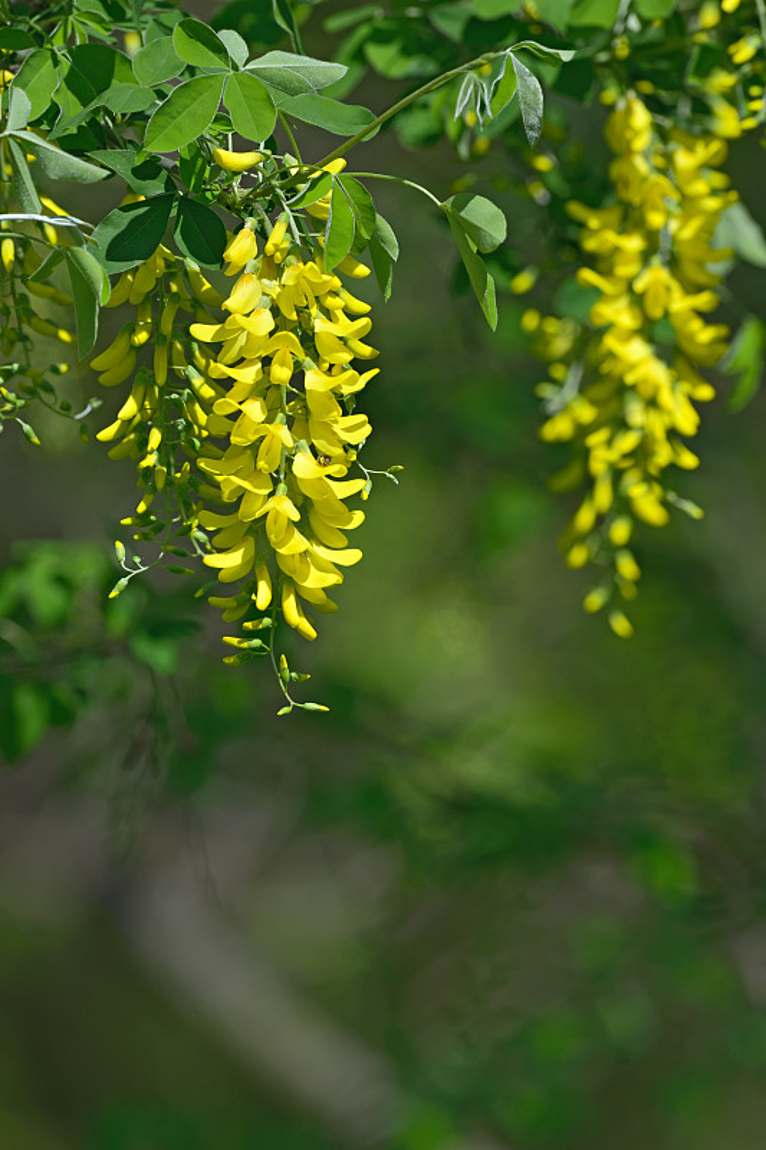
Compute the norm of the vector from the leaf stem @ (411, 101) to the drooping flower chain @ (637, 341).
21.3 cm.
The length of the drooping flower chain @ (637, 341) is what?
22.5 cm.
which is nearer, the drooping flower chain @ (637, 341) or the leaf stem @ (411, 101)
The leaf stem.
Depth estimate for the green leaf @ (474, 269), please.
56.1 cm.
